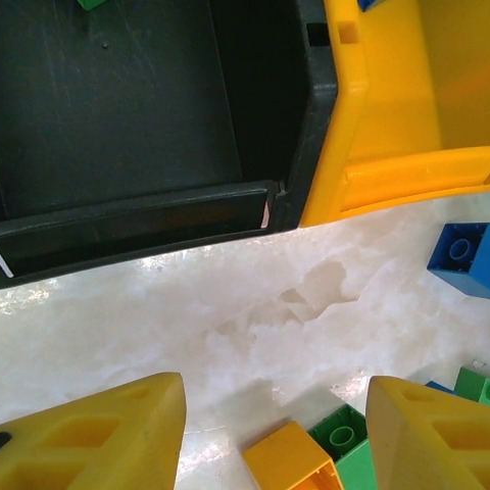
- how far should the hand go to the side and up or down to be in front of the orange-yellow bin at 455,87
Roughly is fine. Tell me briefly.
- Go 10 centimetres to the right and 6 centimetres up.
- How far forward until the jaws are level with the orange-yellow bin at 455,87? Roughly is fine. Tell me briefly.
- Looks like 16 centimetres.
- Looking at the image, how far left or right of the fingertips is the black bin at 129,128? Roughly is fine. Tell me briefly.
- It comes to 6 centimetres to the left.
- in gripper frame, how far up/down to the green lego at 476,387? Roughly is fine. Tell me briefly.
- Shift 11 centimetres down.
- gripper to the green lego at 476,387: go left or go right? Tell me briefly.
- My answer: right.
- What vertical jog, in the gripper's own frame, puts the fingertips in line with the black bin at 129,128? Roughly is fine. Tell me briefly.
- It's 4 centimetres up.
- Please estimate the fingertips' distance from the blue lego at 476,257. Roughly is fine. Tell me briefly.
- Looks like 16 centimetres.
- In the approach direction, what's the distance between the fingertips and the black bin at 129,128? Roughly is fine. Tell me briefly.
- Close to 11 centimetres.
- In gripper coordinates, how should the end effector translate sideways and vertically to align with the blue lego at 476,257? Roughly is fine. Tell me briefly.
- You'd move 11 centimetres to the right and 3 centimetres down.
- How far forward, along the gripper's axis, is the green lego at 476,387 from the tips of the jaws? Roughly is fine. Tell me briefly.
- 11 centimetres from the fingertips.
